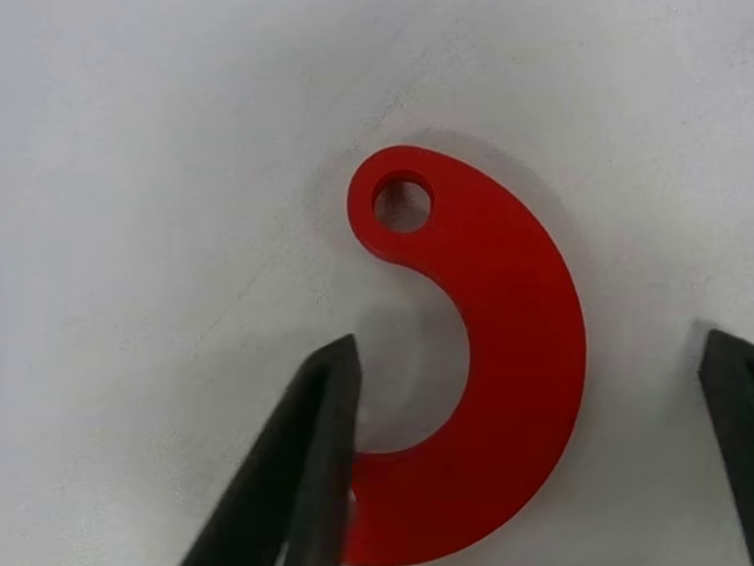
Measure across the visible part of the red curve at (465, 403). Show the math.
Real span ~ 6.1 cm
Edges: (465, 547), (467, 163)
Apparent span = sqrt((467 - 465)**2 + (547 - 163)**2) = 384 px
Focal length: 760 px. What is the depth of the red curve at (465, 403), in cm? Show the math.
Depth = focal length * real span / apparent span = 760 * 6.1 / 384 = 12.1 cm
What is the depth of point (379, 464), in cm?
12.1
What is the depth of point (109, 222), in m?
0.130
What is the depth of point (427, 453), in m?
0.120
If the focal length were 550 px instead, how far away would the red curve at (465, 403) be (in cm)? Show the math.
Depth = focal length * real span / apparent span = 550 * 6.1 / 384 = 8.7 cm
